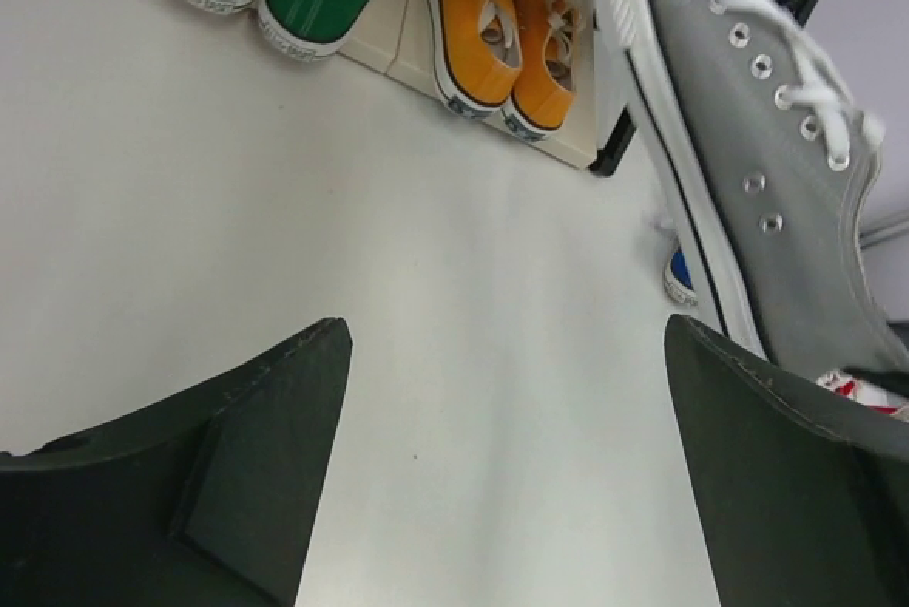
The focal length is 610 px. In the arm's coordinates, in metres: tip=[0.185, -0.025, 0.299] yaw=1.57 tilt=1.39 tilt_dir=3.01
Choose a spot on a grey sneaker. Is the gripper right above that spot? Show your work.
Grey sneaker: at (763, 145)
Where the gripper would land: (238, 468)
Error right in the picture ≈ 0.115 m
Error up in the picture ≈ 0.098 m
Picture right, in the arm's axes = (cos(yaw), sin(yaw)) = (cos(1.57), sin(1.57)) = (0.001, 1.000)
Picture up, in the arm's axes = (-sin(yaw), cos(yaw)) = (-1.000, 0.001)
Move = error right × picture right + error up × picture up = 0.115 × (0.001, 1.000) + 0.098 × (-1.000, 0.001) = (-0.098, 0.115) m
New position = tip + move = (0.185, -0.025) + (-0.098, 0.115) = (0.087, 0.090) m
Distance to move = √((-0.098)² + 0.115²) = 0.151 m
Lined up (within 0.02 m)? 0.151 ≥ 0.02, so no
